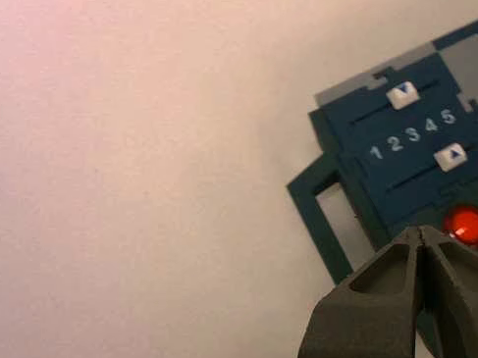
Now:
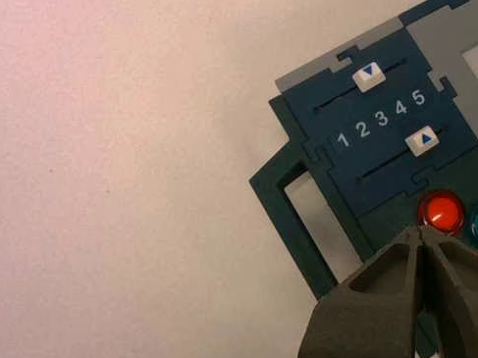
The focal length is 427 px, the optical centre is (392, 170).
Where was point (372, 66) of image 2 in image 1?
[407, 85]
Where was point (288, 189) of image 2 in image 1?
[319, 198]
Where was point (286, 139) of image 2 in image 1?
[322, 150]
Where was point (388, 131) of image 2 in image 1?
[418, 147]
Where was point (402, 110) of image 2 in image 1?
[433, 127]
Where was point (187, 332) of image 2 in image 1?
[212, 333]
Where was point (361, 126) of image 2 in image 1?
[393, 140]
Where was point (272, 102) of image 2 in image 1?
[311, 115]
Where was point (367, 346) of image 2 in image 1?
on the gripper
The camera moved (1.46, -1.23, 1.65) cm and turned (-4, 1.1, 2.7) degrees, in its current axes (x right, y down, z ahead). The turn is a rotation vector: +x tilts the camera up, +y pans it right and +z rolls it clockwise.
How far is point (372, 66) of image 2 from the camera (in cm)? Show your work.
Match in image 1: (407, 85)
Lens distortion: small
With the camera's turn undone = (407, 85) rotated by (4, -1.1, -2.7) degrees = (394, 53)
Parallax in x = 394 − 372 = 22 px
Pixels from centre = 394 − 392 = 2 px
Depth = (focal length × move right − pixels from centre × move ahead) ÷ parallax = (427 × 1.46 − 2 × 1.65) ÷ 22 = (623.42 − 3.3) ÷ 22 = 620.12 ÷ 22 = 28.2 cm
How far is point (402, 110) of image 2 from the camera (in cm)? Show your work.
Match in image 1: (433, 127)
Lens distortion: small
With the camera's turn undone = (433, 127) rotated by (4, -1.1, -2.7) degrees = (422, 95)
Parallax in x = 422 − 402 = 20 px
Pixels from centre = 422 − 392 = 30 px
Depth = (focal length × move right − pixels from centre × move ahead) ÷ parallax = (427 × 1.46 − 30 × 1.65) ÷ 20 = (623.42 − 49.5) ÷ 20 = 573.92 ÷ 20 = 28.7 cm
